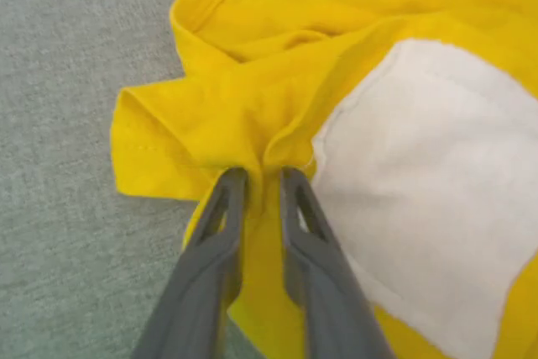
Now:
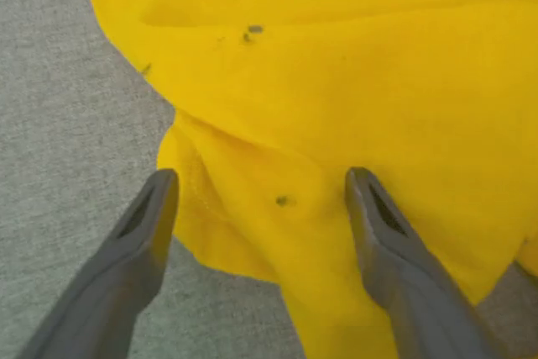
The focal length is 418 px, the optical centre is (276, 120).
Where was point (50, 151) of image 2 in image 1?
out of view
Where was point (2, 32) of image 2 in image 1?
out of view
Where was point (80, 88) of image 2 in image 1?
out of view
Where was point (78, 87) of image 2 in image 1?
out of view
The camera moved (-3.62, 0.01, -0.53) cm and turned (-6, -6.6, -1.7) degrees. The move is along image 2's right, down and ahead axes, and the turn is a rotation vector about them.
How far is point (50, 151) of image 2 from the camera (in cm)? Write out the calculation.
Same point in image 1: out of view, so can't triangulate
Estimated depth ≈ 12.6 cm
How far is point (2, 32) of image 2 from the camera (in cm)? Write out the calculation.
Same point in image 1: out of view, so can't triangulate
Estimated depth ≈ 14.5 cm
